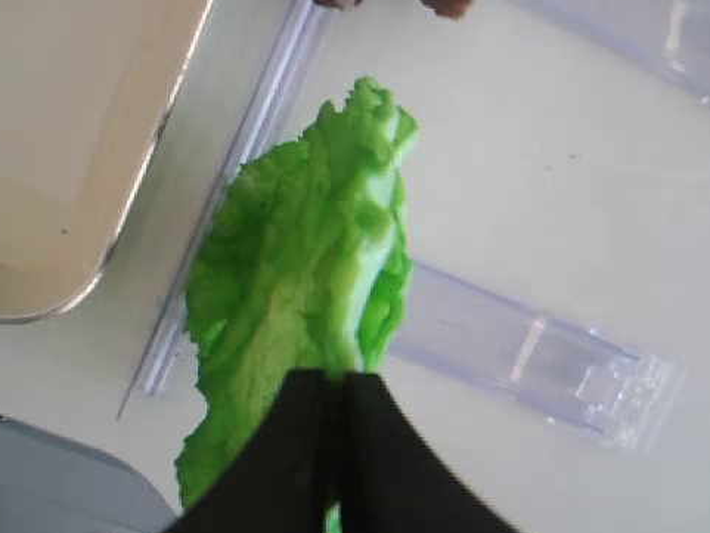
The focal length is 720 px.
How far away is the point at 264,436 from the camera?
3.72 inches

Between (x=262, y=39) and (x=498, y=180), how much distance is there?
3.65 inches

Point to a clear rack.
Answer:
(523, 356)

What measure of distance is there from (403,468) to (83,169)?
0.18 metres

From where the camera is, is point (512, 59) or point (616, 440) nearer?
point (512, 59)

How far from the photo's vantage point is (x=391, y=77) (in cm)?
24.0

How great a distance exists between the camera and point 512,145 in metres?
0.25

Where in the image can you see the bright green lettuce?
[303, 257]

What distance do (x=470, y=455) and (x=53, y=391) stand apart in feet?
0.49

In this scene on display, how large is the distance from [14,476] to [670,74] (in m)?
0.45

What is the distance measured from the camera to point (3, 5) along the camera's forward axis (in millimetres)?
215

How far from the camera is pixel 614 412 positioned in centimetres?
27.4

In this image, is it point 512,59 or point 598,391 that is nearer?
point 512,59

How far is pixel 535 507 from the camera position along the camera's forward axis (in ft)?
0.91

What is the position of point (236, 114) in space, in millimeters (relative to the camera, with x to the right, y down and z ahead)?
(-38, -49, 234)

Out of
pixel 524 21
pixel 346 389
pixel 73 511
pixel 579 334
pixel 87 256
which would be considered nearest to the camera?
pixel 346 389

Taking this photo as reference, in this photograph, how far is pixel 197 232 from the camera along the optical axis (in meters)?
0.24

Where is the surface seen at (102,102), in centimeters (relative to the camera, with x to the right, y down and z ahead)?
(-7.9, -5.1, 22.4)

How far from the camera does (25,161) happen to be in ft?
0.73
